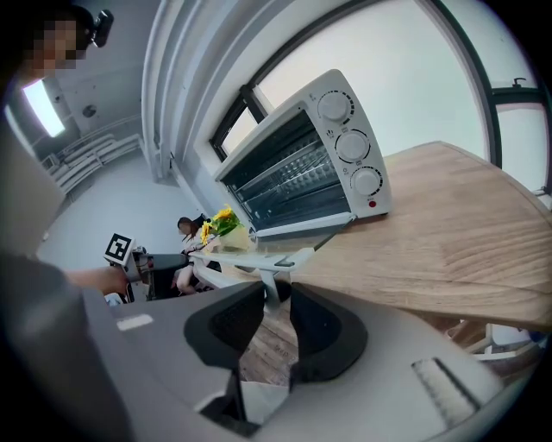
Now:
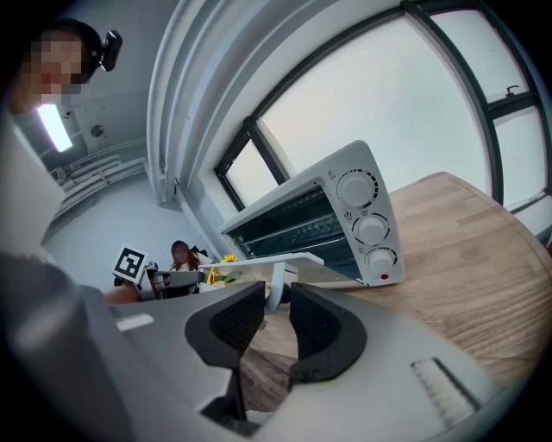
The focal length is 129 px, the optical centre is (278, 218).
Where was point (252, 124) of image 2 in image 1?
[248, 92]
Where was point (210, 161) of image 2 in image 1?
[205, 131]
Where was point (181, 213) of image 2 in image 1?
[178, 188]
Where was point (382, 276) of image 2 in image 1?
[370, 203]
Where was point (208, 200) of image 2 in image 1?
[204, 172]
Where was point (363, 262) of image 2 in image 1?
[349, 186]
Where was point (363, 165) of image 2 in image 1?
[339, 87]
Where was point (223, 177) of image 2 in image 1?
[219, 148]
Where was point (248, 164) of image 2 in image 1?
[245, 133]
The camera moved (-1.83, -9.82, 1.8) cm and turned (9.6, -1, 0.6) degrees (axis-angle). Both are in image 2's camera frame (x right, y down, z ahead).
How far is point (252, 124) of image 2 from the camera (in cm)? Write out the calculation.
Same point in image 1: (248, 92)
Lens distortion: too large to triangulate
Depth ≈ 104.0 cm
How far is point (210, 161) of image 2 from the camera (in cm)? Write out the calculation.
Same point in image 1: (205, 131)
Lens distortion: too large to triangulate
Depth ≈ 140.2 cm
